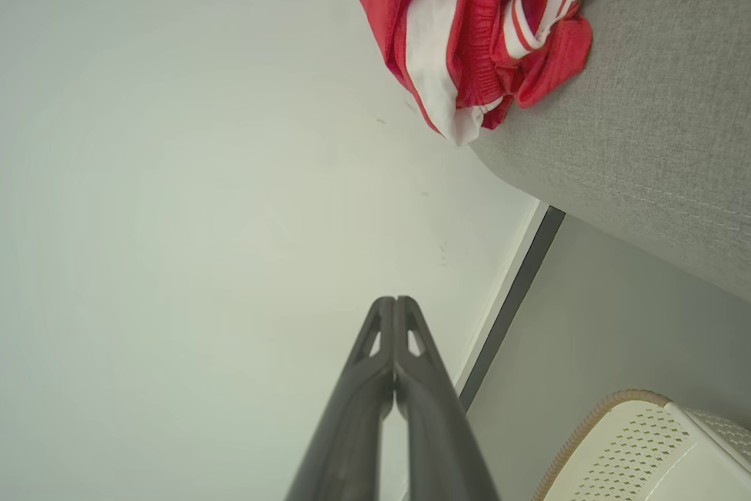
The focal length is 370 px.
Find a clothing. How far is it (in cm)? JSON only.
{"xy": [482, 48], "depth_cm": 24.2}
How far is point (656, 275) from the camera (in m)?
0.524
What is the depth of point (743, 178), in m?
0.144
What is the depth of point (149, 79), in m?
0.491
